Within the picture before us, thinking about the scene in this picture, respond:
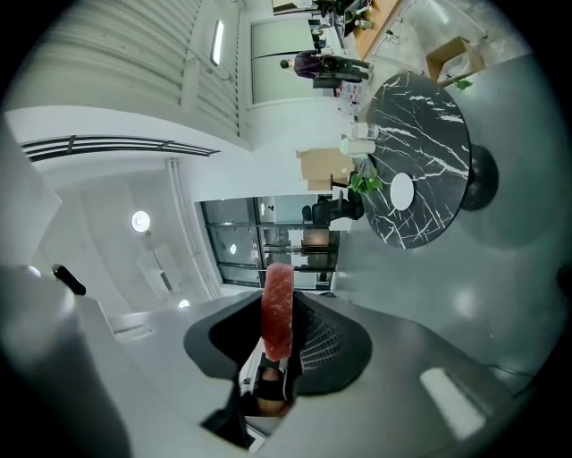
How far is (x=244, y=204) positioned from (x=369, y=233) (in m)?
3.40

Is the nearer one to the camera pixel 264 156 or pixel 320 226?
pixel 264 156

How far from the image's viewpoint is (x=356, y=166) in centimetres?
254.8

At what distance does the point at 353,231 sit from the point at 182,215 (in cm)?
484.1

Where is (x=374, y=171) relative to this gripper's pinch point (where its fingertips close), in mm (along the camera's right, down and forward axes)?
(509, -361, 518)

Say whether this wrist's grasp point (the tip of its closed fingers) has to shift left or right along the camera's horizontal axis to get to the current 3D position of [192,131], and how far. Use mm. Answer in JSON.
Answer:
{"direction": "left", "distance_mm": 1157}

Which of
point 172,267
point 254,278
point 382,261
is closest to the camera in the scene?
point 382,261

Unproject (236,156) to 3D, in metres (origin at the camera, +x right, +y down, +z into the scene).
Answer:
(-1.228, -1.847, 3.193)

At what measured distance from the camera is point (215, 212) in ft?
14.13

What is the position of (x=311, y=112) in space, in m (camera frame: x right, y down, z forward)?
(0.671, -2.748, 2.603)

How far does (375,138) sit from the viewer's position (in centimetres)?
58.2

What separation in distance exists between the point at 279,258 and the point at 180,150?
417.5 cm

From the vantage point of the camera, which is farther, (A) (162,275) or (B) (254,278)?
(B) (254,278)

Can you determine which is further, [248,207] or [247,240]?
[247,240]

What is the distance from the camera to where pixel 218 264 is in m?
5.10

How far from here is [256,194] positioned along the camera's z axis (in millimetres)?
3511

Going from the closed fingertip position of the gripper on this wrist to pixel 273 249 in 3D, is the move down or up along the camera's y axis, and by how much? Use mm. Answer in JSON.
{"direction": "down", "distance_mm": 670}

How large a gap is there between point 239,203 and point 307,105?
10.822ft

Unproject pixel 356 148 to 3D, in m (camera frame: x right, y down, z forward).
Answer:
(0.407, -0.439, 0.637)

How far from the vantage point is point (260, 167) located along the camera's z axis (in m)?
3.24

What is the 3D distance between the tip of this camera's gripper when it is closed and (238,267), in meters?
5.41

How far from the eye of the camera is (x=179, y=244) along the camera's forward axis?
13.202ft

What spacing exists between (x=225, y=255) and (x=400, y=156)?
5.48m

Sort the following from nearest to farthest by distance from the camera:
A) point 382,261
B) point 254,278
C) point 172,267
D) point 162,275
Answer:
point 382,261
point 162,275
point 172,267
point 254,278

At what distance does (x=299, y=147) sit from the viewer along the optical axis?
9.654 ft

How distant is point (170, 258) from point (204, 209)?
6.662 ft

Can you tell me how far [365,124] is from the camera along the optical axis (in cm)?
54.6
